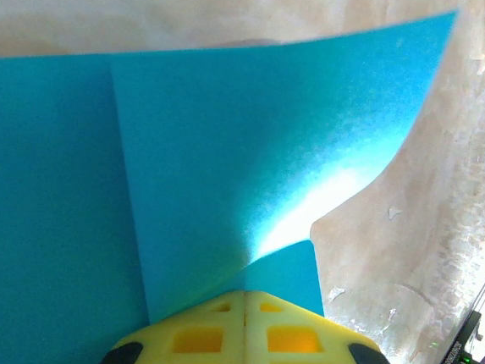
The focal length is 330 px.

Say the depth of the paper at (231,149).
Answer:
7.6 cm
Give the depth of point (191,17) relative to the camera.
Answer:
6.6 cm
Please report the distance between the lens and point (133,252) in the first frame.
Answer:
6.6 cm
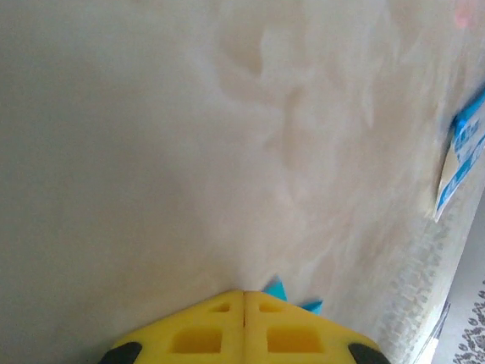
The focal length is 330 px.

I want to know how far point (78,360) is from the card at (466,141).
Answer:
28.5 cm
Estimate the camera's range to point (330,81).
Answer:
9.7 cm
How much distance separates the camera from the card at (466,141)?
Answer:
25.2 cm
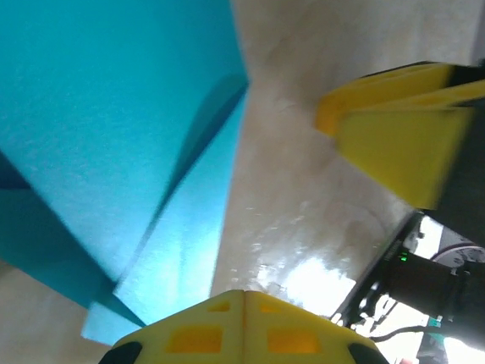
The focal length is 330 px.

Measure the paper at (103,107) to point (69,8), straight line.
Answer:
2.6 cm
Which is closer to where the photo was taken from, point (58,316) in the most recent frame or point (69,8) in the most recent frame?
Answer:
point (69,8) in the most recent frame
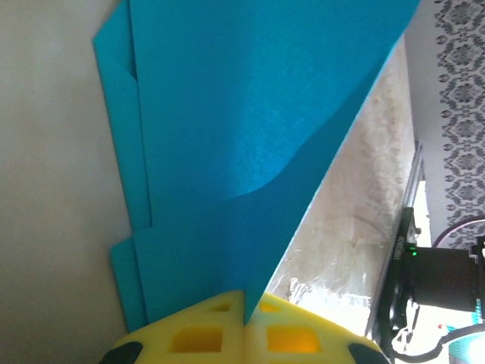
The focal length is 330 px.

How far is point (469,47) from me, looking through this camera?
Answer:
50.1 cm
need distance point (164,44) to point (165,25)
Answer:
0.4 cm
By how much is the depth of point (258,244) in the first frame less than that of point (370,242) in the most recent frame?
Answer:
17.9 cm
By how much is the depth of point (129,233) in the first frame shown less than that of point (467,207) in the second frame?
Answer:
34.4 cm
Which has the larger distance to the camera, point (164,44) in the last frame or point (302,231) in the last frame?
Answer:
point (302,231) in the last frame
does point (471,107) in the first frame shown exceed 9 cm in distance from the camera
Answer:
yep
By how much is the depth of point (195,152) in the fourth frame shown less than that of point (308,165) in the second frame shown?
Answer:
2.2 cm
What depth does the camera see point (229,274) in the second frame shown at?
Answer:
8.8 cm
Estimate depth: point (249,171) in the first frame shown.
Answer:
8.2 cm
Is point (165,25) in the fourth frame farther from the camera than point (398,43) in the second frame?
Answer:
nope
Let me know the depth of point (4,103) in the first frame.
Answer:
4.7 cm
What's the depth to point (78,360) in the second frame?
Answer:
6.1 cm
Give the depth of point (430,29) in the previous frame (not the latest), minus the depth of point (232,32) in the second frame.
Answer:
24.2 cm
